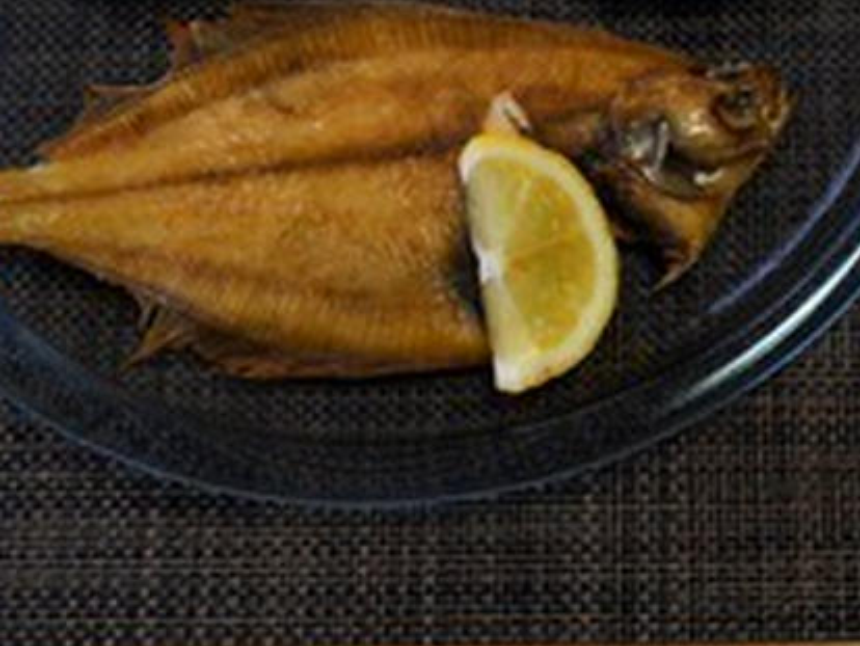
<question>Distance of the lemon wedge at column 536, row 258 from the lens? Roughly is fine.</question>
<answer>Approx. 58 cm</answer>
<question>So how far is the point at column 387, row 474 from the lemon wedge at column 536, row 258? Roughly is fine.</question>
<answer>Approx. 6 cm</answer>
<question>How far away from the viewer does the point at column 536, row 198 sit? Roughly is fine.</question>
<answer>Approx. 58 cm</answer>
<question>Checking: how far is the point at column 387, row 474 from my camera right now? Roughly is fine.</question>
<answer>Approx. 57 cm</answer>
